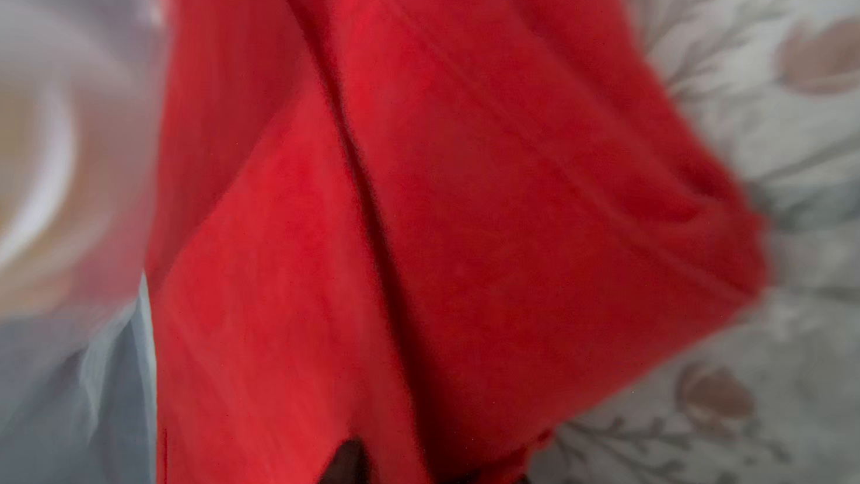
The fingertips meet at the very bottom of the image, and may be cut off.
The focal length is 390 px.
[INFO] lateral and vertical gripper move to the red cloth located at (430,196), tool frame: left: 0.1 centimeters, up: 5.6 centimeters
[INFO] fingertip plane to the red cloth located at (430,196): 2.1 centimeters
